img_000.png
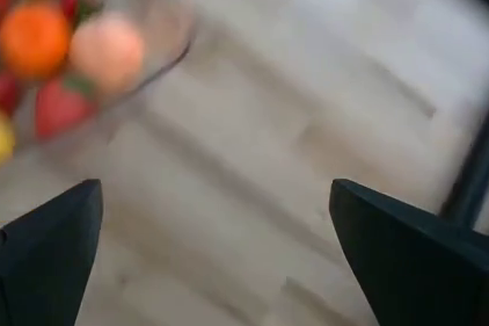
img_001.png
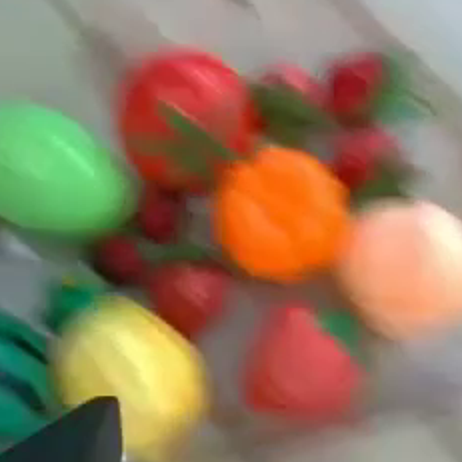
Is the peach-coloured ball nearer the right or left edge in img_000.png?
left

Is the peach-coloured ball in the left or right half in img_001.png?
right

